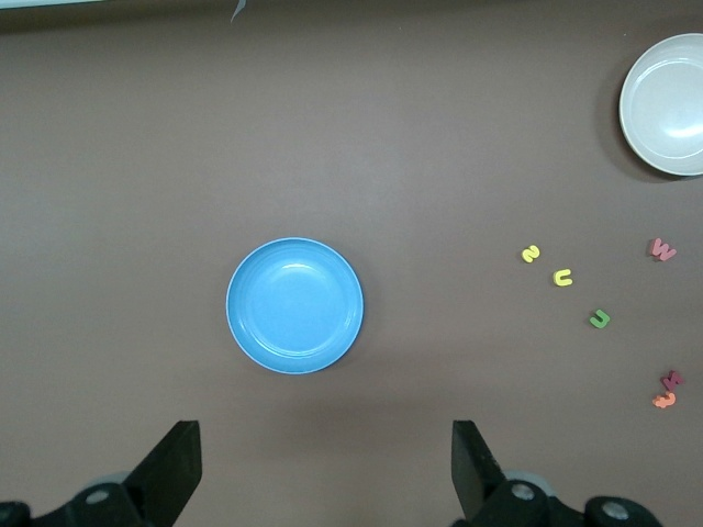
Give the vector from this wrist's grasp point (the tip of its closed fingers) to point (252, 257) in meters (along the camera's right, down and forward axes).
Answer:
(-0.137, -0.078, 0.448)

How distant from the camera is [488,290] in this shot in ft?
2.08

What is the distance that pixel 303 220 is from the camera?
63.1 centimetres

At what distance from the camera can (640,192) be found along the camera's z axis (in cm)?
62.3

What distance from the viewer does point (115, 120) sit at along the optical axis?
62.8 cm

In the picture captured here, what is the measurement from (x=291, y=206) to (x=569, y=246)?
416 mm

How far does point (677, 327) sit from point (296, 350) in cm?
57.1

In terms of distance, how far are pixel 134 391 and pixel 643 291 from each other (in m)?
0.78

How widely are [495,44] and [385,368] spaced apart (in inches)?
19.85

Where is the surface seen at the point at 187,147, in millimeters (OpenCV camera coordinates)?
(-249, -179, 629)

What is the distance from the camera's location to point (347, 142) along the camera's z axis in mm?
626

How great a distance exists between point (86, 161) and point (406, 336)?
1.792 ft

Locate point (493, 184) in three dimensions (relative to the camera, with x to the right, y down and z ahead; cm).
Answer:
(20.4, -12.3, 62.6)

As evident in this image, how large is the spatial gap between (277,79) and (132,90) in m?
0.22

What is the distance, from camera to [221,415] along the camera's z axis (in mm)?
646

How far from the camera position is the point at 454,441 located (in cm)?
14.7

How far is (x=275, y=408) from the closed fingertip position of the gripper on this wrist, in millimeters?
515

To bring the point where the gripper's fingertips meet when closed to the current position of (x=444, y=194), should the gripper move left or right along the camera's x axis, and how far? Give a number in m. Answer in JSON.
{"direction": "right", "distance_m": 0.142}

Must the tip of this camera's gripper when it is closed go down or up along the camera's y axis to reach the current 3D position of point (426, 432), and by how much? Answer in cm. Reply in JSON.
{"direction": "down", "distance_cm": 18.6}

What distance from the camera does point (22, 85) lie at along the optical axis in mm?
628

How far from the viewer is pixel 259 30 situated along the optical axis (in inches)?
24.41

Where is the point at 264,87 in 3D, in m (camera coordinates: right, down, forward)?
(-0.133, -0.267, 0.624)
